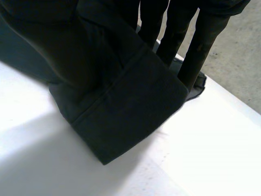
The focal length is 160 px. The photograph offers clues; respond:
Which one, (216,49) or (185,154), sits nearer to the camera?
(185,154)

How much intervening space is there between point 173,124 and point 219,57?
42.8cm

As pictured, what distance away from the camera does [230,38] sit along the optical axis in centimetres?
54.2

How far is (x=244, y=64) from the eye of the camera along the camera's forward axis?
1.772 feet

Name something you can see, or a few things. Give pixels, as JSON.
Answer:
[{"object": "cloth", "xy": [118, 102]}]

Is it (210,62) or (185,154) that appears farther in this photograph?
(210,62)

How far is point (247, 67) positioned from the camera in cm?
53.8

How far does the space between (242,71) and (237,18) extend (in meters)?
0.17

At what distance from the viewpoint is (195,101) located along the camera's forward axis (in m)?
0.37

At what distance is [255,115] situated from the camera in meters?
0.49

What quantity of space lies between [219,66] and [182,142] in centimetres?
44.2

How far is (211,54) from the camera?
1.912ft

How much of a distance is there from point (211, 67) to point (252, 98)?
0.17 m

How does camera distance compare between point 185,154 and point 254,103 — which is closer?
point 185,154

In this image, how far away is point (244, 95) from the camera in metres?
0.56

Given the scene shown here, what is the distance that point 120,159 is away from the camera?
0.642ft

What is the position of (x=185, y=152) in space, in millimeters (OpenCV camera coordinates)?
(87, 87, 249)

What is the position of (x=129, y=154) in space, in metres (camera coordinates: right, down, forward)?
(0.001, 0.074, 0.205)
